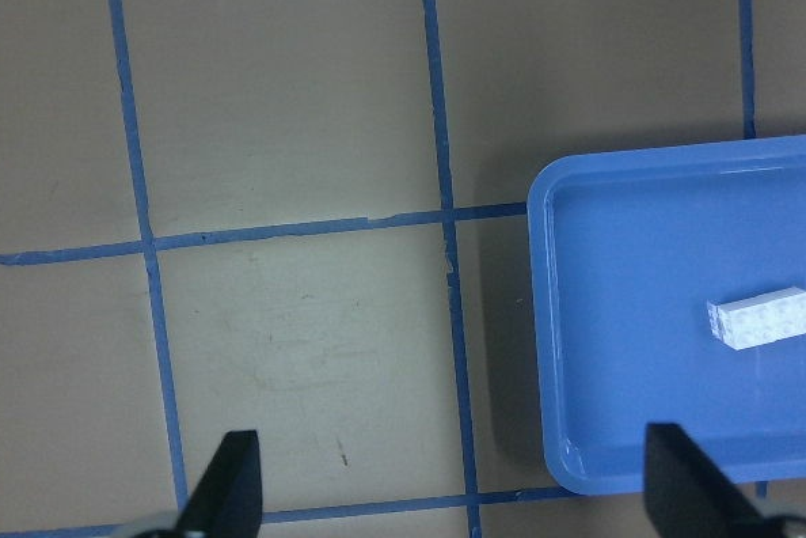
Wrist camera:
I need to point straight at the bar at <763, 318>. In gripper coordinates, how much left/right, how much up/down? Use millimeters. right 265, down 59
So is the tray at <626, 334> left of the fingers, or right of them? right
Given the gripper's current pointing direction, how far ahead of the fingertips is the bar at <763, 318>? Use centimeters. 32.0
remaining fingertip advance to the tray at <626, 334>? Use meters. 0.340
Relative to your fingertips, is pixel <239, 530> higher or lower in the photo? lower
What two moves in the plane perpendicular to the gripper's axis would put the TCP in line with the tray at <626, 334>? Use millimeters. right 168, down 78
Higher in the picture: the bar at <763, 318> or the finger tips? the bar at <763, 318>
